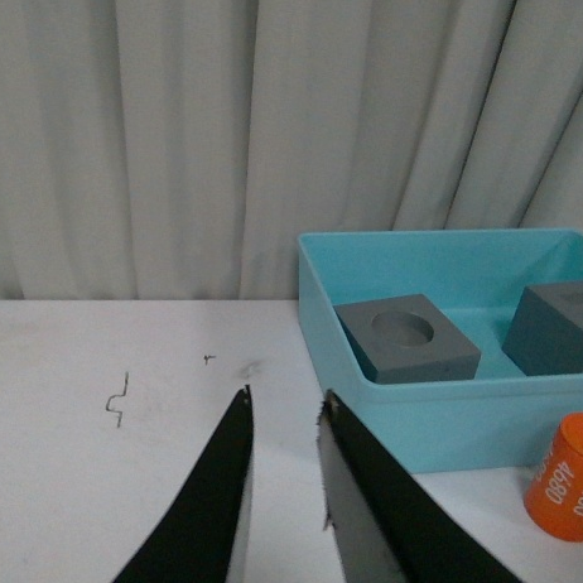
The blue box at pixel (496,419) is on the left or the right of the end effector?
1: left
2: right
2

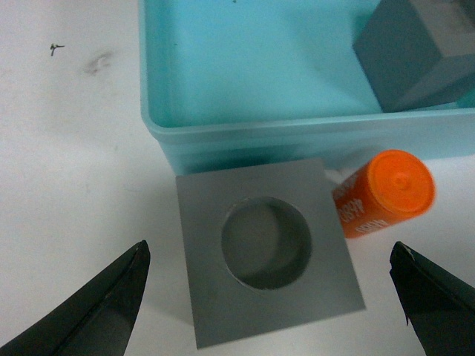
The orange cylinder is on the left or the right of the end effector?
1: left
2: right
2

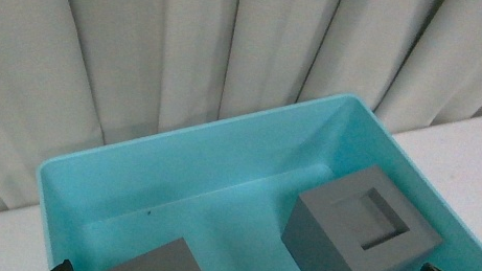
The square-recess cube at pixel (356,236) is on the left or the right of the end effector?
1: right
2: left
1

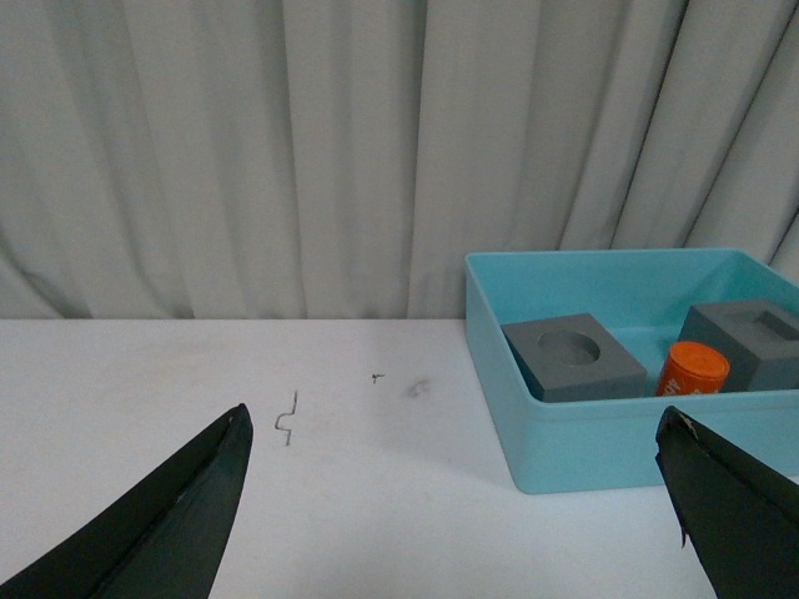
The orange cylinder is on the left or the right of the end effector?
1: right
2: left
1

